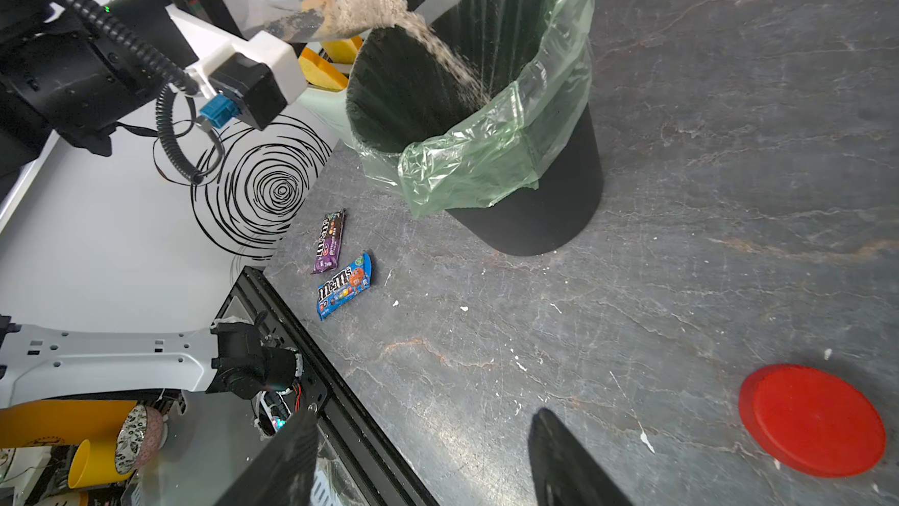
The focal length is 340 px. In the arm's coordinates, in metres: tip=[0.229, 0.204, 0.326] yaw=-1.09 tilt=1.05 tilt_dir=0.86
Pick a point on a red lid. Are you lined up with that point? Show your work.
Red lid: pixel (812, 419)
Going straight down, the gripper lands at: (602, 424)
Error right in the image ≈ 0.141 m
Error up in the image ≈ 0.004 m
Image right, in the arm's axes = (cos(yaw), sin(yaw)) = (cos(-1.09), sin(-1.09)) = (0.462, -0.887)
Image up, in the arm's axes = (-sin(yaw), cos(yaw)) = (0.887, 0.462)
Move = error right * image right + error up * image up = 0.141 * (0.462, -0.887) + 0.004 * (0.887, 0.462) = (0.069, -0.123) m
Target = tip + move = (0.229, 0.204) + (0.069, -0.123) = (0.298, 0.081) m
Distance to move = sqrt(0.069^2 + (-0.123)^2) = 0.141 m
Lined up (within 0.02 m)? 0.141 >= 0.02, so no
